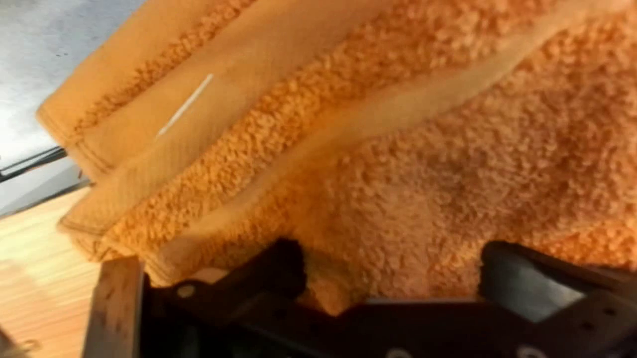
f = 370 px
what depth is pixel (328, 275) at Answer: 12.1 centimetres
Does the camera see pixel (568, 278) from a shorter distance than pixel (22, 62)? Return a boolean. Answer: true
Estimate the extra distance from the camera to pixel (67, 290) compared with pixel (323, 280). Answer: 4.4 centimetres
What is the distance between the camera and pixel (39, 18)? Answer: 65.9 centimetres
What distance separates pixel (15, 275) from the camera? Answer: 16.3 centimetres
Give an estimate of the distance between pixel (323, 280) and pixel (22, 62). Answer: 84.3 centimetres
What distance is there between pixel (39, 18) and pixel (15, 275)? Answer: 70.1 centimetres
